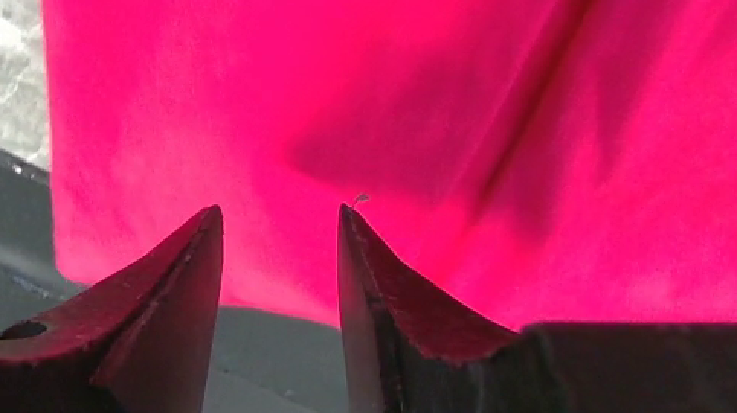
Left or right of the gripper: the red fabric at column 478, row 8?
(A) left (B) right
B
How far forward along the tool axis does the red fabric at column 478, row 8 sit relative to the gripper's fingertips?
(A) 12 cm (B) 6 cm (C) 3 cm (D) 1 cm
C
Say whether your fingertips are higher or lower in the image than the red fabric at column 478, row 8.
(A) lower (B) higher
A
